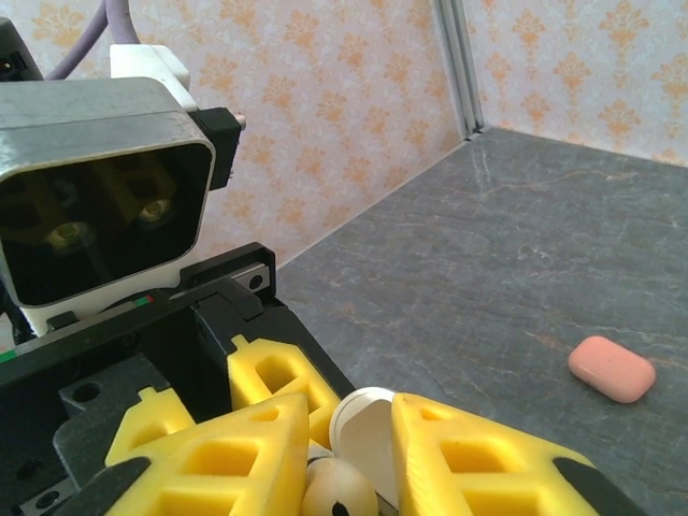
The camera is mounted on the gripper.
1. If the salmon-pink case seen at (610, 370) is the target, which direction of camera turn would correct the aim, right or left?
Right.
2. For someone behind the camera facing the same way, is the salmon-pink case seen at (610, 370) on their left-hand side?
No.
